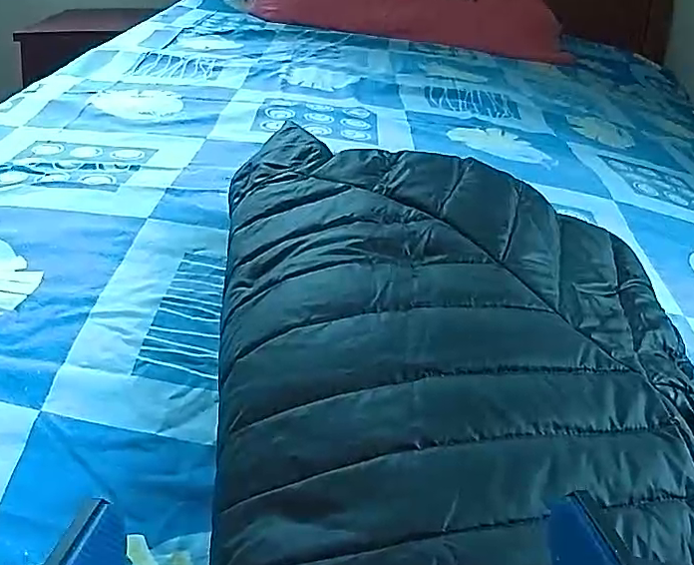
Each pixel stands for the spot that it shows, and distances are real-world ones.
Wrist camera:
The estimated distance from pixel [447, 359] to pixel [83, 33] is sixty-six inches.
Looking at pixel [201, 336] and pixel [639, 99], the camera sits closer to pixel [201, 336].
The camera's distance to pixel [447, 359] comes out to ten inches.
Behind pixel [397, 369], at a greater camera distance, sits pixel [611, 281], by four inches.
